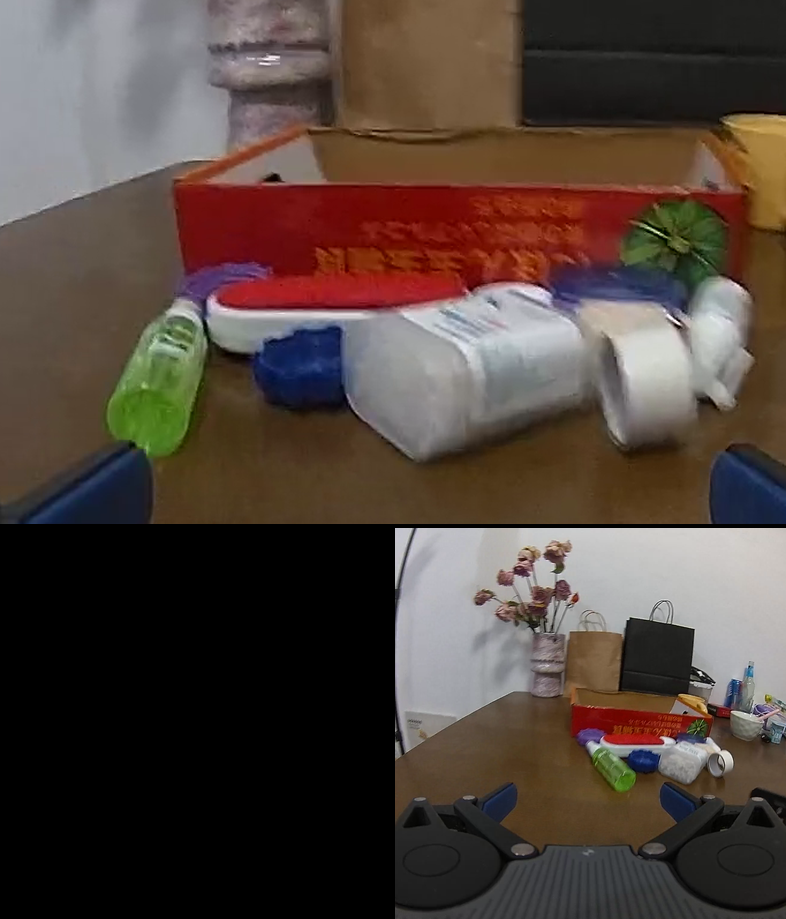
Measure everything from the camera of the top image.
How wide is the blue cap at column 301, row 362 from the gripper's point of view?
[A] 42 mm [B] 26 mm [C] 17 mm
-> [A] 42 mm
